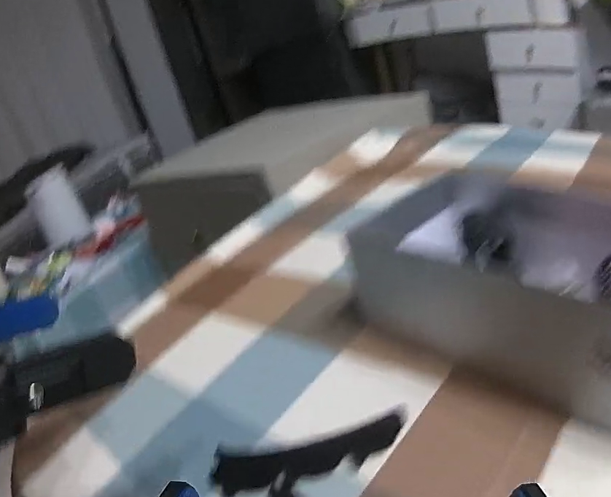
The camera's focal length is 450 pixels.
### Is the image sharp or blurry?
Blurry

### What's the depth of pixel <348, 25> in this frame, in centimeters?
183.9 centimeters.

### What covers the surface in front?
It is covered by a checked cloth in brown, white and blue.

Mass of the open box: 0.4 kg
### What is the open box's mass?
The open box has a mass of 0.4 kg.

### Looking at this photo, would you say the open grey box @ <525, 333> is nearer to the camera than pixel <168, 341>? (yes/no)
Yes.

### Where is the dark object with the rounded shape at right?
It is inside the open grey box.

